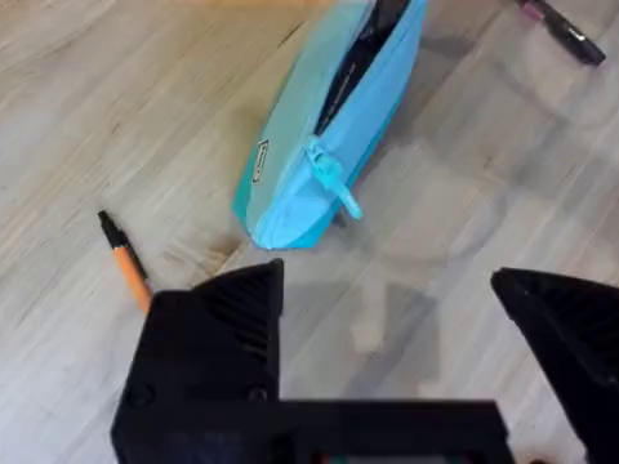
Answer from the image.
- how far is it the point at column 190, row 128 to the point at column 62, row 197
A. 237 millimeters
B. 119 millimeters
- B
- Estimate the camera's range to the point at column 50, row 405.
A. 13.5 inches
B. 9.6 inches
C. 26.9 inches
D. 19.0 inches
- A
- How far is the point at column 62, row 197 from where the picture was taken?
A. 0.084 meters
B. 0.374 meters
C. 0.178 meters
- B
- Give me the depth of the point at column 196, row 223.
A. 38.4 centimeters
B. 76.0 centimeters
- A
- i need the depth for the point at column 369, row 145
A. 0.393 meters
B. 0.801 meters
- A
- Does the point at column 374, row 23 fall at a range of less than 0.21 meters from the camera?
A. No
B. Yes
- A
